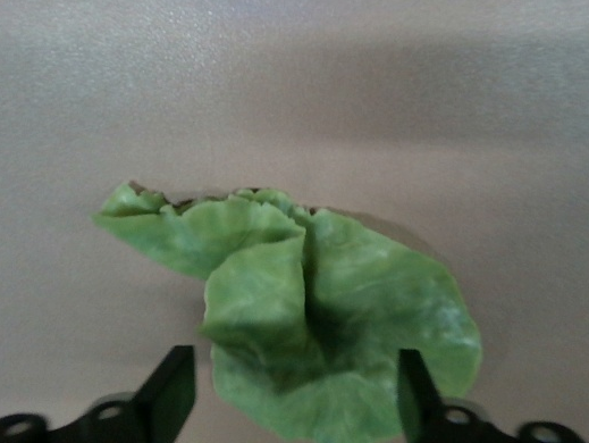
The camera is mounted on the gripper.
Depth check: is pixel (97, 301) in front of pixel (425, 429) from the camera's point of view?
Answer: no
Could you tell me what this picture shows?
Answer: A crumpled green leaf that looks like lettuce lies on a plain greyish-beige surface, with two black gripper fingers at the bottom of the view.
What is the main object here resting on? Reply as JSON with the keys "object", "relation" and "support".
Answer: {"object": "green lettuce leaf", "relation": "on", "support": "plain greyish-beige surface"}
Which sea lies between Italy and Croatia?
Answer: The Adriatic Sea
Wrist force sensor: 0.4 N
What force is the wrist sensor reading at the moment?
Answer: The wrist force sensor reads 0.4 N.
